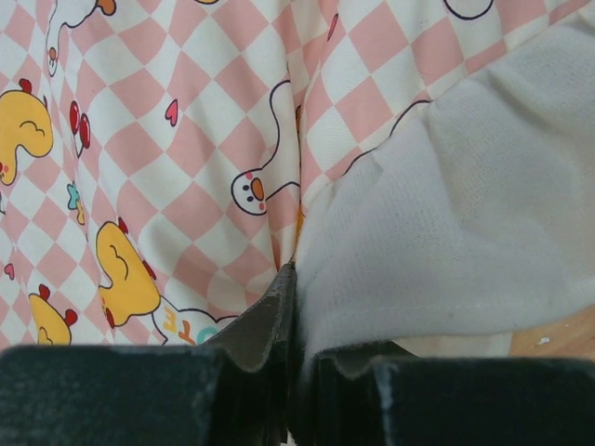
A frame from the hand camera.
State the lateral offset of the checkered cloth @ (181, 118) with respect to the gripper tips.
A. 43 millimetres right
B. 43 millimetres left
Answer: B. 43 millimetres left
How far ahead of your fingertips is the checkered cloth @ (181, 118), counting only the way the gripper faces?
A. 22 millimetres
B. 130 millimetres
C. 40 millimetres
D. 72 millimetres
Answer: C. 40 millimetres
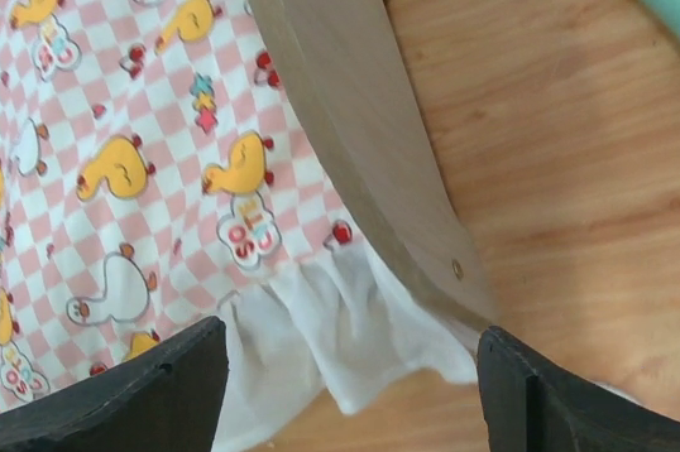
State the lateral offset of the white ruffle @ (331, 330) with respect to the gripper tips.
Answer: 16 millimetres left
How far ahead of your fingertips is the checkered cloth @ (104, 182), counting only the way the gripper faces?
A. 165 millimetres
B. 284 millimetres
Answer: A. 165 millimetres
